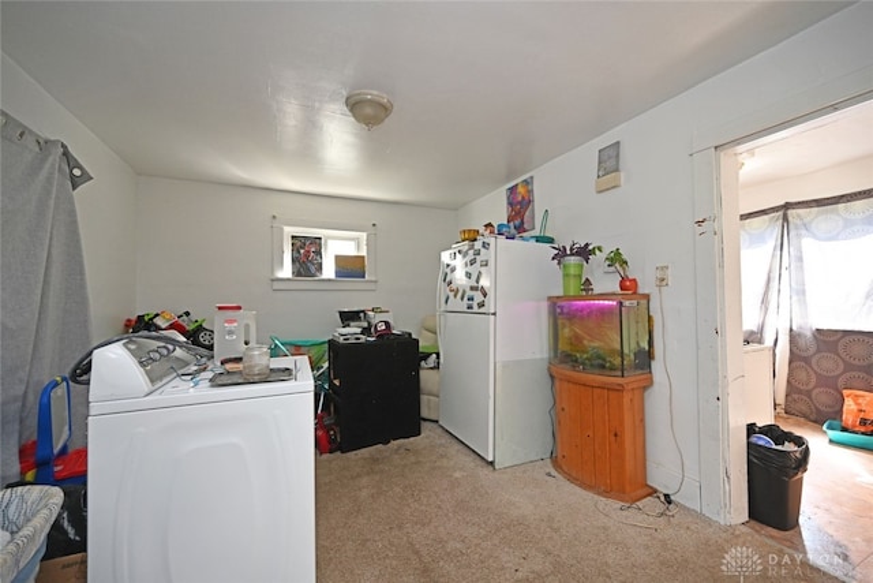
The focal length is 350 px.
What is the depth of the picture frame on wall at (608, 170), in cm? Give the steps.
Edge pixels: (609, 144), (609, 190)
True span ≈ 31.7 cm
Apparent span = 190 − 144 = 46 px
Depth = focal length × true span / apparent span = 350 × 31.7 / 46 = 241.2 cm
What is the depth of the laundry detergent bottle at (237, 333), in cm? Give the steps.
Edge pixels: (219, 303), (219, 363)
True span ≈ 29.5 cm
Apparent span = 363 − 303 = 60 px
Depth = focal length × true span / apparent span = 350 × 29.5 / 60 = 172.1 cm
